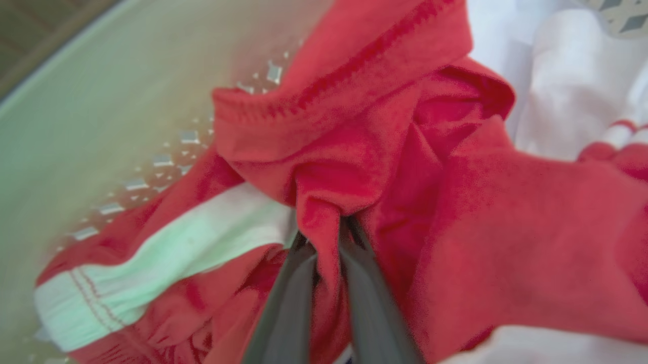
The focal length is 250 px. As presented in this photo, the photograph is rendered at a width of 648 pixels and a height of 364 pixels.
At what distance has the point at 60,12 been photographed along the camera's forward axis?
0.195m
